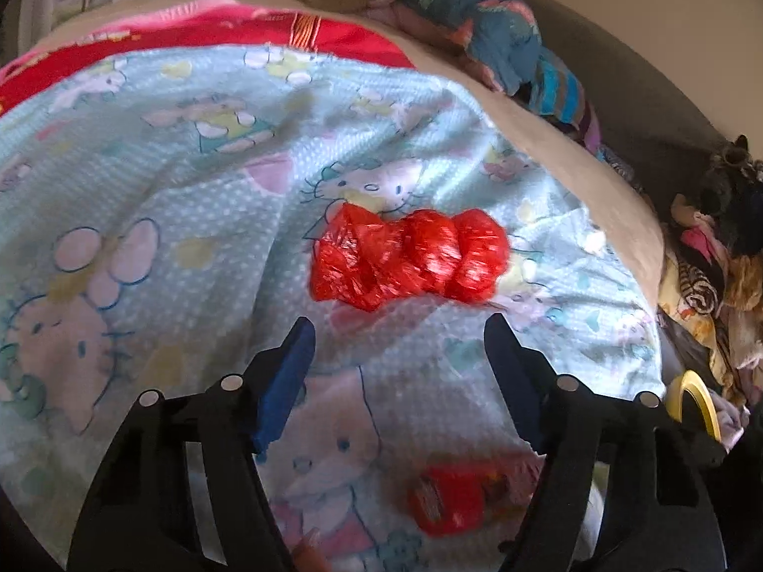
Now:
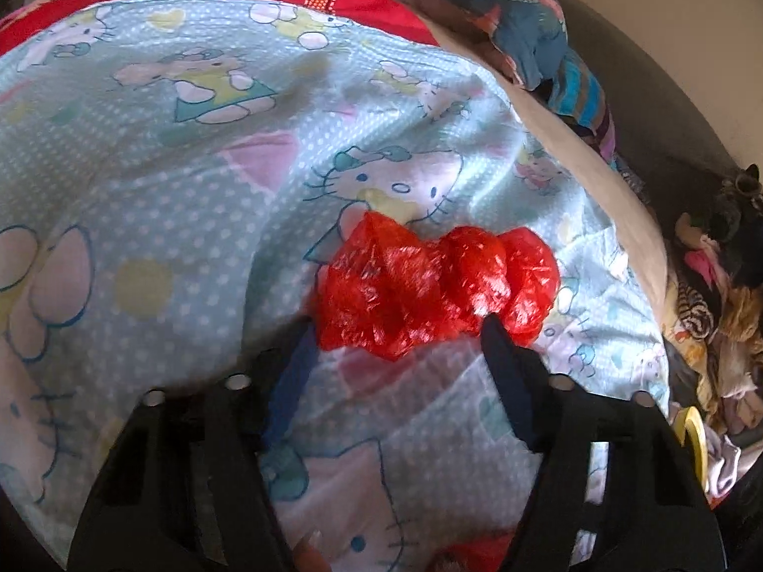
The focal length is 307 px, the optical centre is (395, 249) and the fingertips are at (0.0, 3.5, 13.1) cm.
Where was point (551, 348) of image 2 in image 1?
[520, 311]
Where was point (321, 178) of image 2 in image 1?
[312, 186]
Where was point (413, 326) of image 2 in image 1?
[383, 281]
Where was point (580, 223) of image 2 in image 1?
[545, 207]
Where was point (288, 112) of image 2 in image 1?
[283, 140]
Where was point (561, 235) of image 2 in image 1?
[520, 216]
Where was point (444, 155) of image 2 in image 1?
[407, 161]
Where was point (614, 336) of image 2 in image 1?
[586, 301]
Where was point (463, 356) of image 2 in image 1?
[427, 307]
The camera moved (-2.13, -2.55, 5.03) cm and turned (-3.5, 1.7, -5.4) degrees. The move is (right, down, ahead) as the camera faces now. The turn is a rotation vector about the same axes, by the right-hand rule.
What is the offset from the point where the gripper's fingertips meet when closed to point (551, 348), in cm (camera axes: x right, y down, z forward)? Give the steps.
Match in image 1: (520, 311)
Lens distortion: too large to triangulate
Depth ≈ 19.2 cm
Right of the camera ≈ 11.2 cm
Down from the camera ≈ 7.1 cm
From the fingertips = (right, down, depth) − fingertips = (11.2, 7.1, 19.2) − (0.0, 3.5, 13.1) = (11.2, 3.6, 6.1) cm
Between the fingers? no
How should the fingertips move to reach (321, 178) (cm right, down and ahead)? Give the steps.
Match in image 1: (312, 186)
Lens distortion: small
With the camera's turn undone = (312, 186) rotated by (3.5, -1.7, 5.4) degrees = (308, 157)
Disparity in y = 157 − 178 = -21 px
Pixels from centre = 157 − 249 = -92 px
Depth = (focal length × move down − pixels from centre × move ahead) / disparity = (307 × (-2.55) − (-92) × 5.03) / (-21) = (-782.85 − (-462.76)) / (-21) = -320.09 / (-21) = 15.2 cm
Right of the camera ≈ -3.8 cm
Down from the camera ≈ -3.7 cm
From the fingertips = (right, down, depth) − fingertips = (-3.8, -3.7, 15.2) − (0.0, 3.5, 13.1) = (-3.8, -7.2, 2.1) cm
Between the fingers? no
